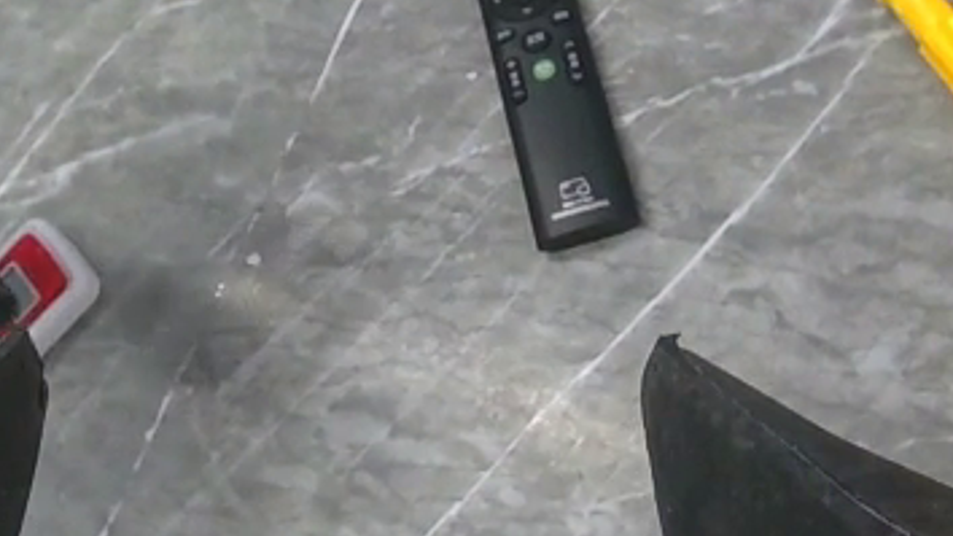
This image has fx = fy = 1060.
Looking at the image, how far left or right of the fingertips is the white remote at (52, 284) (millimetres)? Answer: 140 mm left
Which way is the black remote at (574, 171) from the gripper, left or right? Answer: right
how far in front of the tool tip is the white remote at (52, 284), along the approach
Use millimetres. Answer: about 203 mm
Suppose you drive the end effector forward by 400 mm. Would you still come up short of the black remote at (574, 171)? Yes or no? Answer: no
